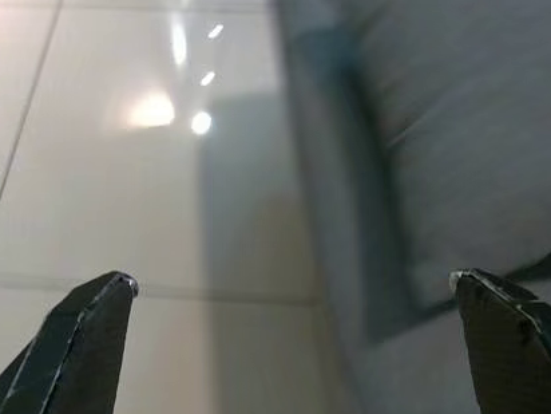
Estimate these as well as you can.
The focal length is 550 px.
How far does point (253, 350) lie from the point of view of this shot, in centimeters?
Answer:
Close to 81.3 cm.
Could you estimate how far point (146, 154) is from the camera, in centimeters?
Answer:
Roughly 94.2 cm from the viewpoint.
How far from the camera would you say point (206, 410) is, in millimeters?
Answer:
About 791 mm.
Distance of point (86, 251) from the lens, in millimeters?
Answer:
Close to 873 mm.
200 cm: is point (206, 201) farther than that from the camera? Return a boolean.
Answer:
False
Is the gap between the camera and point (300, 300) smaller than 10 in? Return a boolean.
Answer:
False
